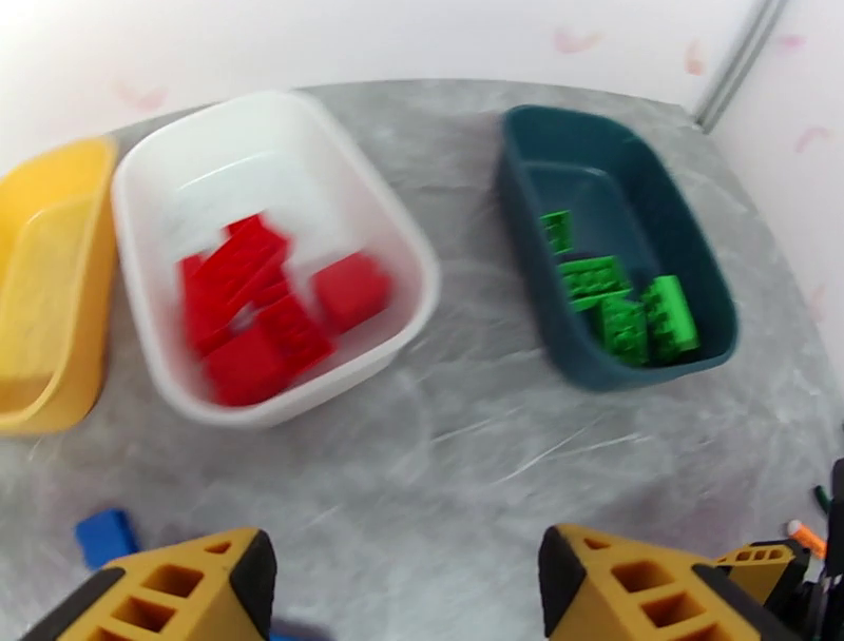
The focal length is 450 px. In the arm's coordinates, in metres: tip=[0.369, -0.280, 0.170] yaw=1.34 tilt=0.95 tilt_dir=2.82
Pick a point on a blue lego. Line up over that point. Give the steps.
Blue lego: at (103, 535)
Going straight down, the gripper lands at: (376, 540)
Error right in the picture ~ -0.171 m
Error up in the picture ~ -0.021 m
Picture right, in the arm's axes = (cos(yaw), sin(yaw)) = (cos(1.34), sin(1.34)) = (0.229, 0.973)
Picture up, in the arm's axes = (-sin(yaw), cos(yaw)) = (-0.973, 0.229)
Move = error right * picture right + error up * picture up = -0.171 * (0.229, 0.973) + (-0.021) * (-0.973, 0.229) = (-0.019, -0.171) m
New position = tip + move = (0.369, -0.280) + (-0.019, -0.171) = (0.350, -0.451) m
Length of the move = sqrt((-0.019)**2 + (-0.171)**2) = 0.172 m
Already lined up (within 0.02 m)? 0.172 >= 0.02, so no
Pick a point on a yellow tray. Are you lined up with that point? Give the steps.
Yellow tray: at (57, 228)
Going straight down, the gripper lands at: (376, 540)
Error right in the picture ~ -0.307 m
Error up in the picture ~ 0.220 m
Picture right, in the arm's axes = (cos(yaw), sin(yaw)) = (cos(1.34), sin(1.34)) = (0.229, 0.973)
Picture up, in the arm's axes = (-sin(yaw), cos(yaw)) = (-0.973, 0.229)
Move = error right * picture right + error up * picture up = -0.307 * (0.229, 0.973) + 0.220 * (-0.973, 0.229) = (-0.284, -0.248) m
New position = tip + move = (0.369, -0.280) + (-0.284, -0.248) = (0.085, -0.528) m
Length of the move = sqrt((-0.284)**2 + (-0.248)**2) = 0.377 m
Lined up (within 0.02 m)? 0.377 >= 0.02, so no
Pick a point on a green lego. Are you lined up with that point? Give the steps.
Green lego: at (593, 278)
Going straight down, the gripper lands at: (376, 540)
Error right in the picture ~ 0.154 m
Error up in the picture ~ 0.176 m
Picture right, in the arm's axes = (cos(yaw), sin(yaw)) = (cos(1.34), sin(1.34)) = (0.229, 0.973)
Picture up, in the arm's axes = (-sin(yaw), cos(yaw)) = (-0.973, 0.229)
Move = error right * picture right + error up * picture up = 0.154 * (0.229, 0.973) + 0.176 * (-0.973, 0.229) = (-0.136, 0.190) m
New position = tip + move = (0.369, -0.280) + (-0.136, 0.190) = (0.233, -0.090) m
Length of the move = sqrt((-0.136)**2 + 0.190**2) = 0.234 m
Lined up (within 0.02 m)? 0.234 >= 0.02, so no
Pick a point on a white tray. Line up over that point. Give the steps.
White tray: at (268, 152)
Going straight down, the gripper lands at: (376, 540)
Error right in the picture ~ -0.105 m
Error up in the picture ~ 0.292 m
Picture right, in the arm's axes = (cos(yaw), sin(yaw)) = (cos(1.34), sin(1.34)) = (0.229, 0.973)
Picture up, in the arm's axes = (-sin(yaw), cos(yaw)) = (-0.973, 0.229)
Move = error right * picture right + error up * picture up = -0.105 * (0.229, 0.973) + 0.292 * (-0.973, 0.229) = (-0.308, -0.035) m
New position = tip + move = (0.369, -0.280) + (-0.308, -0.035) = (0.061, -0.315) m
Length of the move = sqrt((-0.308)**2 + (-0.035)**2) = 0.310 m
Already lined up (within 0.02 m)? 0.310 >= 0.02, so no
